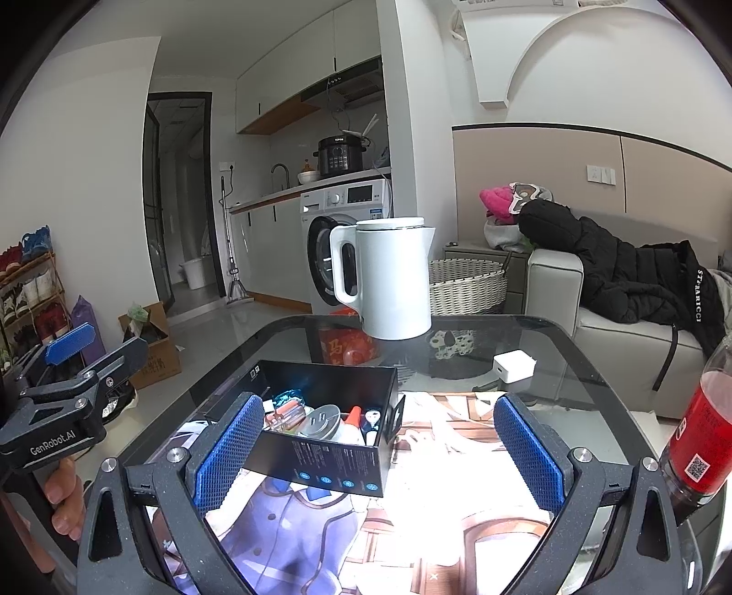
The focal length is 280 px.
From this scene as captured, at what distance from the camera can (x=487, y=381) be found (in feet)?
1.241

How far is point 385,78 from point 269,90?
1.353m

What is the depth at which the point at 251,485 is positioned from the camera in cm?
22.5

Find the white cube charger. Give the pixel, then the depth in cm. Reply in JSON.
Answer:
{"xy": [512, 366], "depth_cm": 37.0}

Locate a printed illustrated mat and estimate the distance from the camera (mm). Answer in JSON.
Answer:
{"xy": [320, 527], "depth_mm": 188}

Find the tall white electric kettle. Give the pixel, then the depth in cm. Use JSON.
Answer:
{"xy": [394, 279], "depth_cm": 49.9}

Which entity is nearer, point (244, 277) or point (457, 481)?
point (457, 481)

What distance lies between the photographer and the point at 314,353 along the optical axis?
0.514 meters

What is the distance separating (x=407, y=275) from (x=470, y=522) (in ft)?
1.326

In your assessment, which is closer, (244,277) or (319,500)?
(319,500)

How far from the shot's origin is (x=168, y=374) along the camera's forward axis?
1.194m

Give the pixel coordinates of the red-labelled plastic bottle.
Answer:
(699, 440)

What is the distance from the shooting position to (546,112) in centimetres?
104.7

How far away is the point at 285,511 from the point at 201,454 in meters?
0.197

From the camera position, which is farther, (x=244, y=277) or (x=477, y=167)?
(x=244, y=277)

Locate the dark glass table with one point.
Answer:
[572, 366]

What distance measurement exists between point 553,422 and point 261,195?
287.9 centimetres

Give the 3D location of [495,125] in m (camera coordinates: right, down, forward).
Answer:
(0.673, -1.111, 1.245)

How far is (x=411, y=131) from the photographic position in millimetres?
1043

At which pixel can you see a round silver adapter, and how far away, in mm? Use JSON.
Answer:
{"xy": [320, 422], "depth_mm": 273}

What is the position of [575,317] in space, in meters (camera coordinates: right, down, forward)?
(0.621, 0.001, 0.730)

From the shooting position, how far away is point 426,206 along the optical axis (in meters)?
1.250

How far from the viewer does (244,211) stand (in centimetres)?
207.2
